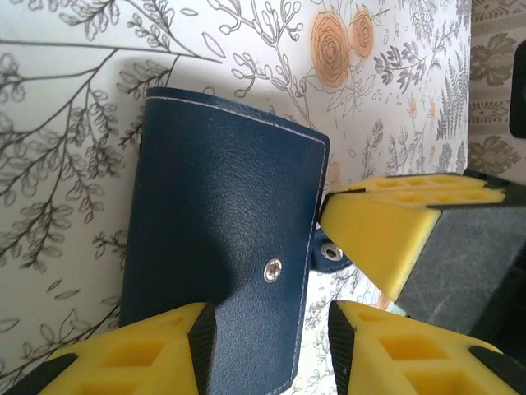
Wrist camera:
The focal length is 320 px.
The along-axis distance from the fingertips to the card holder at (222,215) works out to 0.6 in.
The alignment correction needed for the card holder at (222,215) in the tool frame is 0.6 in to the left and 1.0 in up.
